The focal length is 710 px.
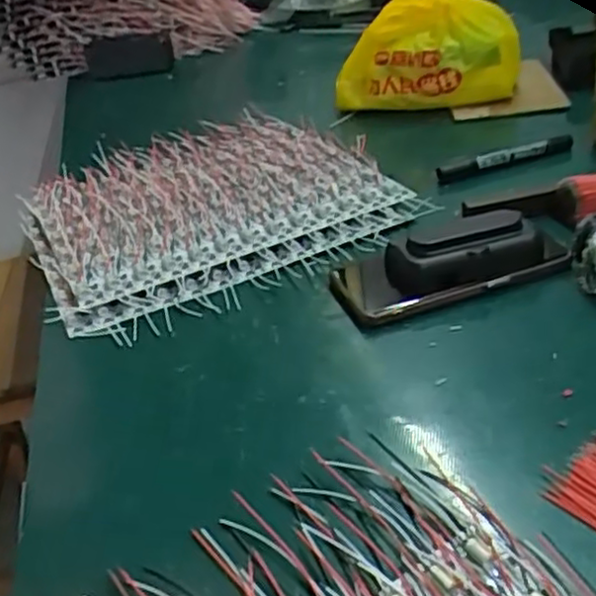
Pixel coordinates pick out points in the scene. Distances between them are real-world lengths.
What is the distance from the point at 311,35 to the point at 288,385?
85.0 centimetres

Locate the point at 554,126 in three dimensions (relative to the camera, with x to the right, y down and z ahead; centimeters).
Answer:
(27.5, -18.4, 75.2)

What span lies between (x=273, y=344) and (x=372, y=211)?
6.98 inches

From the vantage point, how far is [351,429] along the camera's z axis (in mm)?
396

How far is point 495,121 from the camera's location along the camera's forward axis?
2.465 feet

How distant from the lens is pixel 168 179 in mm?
680

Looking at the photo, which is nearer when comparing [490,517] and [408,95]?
[490,517]

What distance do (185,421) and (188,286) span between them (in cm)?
14.6

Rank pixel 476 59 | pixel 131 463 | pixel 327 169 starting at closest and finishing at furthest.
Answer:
pixel 131 463, pixel 327 169, pixel 476 59

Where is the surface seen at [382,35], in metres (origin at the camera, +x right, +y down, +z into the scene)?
(0.092, -0.286, 0.766)

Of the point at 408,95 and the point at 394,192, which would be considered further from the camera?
the point at 408,95

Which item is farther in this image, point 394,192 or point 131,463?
point 394,192

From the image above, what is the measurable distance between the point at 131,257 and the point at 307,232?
141mm

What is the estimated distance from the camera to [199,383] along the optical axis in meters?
0.444

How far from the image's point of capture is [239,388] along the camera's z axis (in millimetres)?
432

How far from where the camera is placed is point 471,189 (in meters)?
0.651

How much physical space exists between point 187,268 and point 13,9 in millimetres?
748

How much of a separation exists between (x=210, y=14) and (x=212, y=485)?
95.5cm

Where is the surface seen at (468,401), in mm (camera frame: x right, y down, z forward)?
(98, 60, 405)

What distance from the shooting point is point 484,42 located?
0.738 meters

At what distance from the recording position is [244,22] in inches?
46.61

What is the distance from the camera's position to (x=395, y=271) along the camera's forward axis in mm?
507

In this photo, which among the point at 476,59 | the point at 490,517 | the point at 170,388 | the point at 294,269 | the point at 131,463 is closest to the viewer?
the point at 490,517
